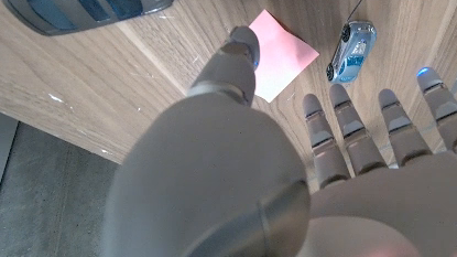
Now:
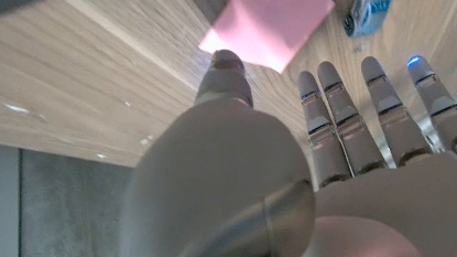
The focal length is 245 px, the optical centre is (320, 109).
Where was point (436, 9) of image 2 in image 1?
[409, 70]
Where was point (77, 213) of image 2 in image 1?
[51, 221]
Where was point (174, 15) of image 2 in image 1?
[191, 47]
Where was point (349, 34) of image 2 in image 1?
[330, 79]
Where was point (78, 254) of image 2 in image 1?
out of view
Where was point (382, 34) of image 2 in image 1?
[361, 84]
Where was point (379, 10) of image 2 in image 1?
[354, 64]
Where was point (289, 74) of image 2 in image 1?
[276, 104]
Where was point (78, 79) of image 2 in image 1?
[108, 83]
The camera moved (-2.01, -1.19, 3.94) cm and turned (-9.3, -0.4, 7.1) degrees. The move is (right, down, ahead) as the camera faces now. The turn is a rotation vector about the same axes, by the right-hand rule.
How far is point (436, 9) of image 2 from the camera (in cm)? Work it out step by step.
In image 1: (409, 70)
Lens distortion: small, but non-square pixels can throw off triangulation
Depth ≈ 28.4 cm
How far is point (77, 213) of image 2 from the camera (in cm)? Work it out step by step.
In image 1: (51, 221)
Lens distortion: small, but non-square pixels can throw off triangulation
Depth ≈ 79.4 cm
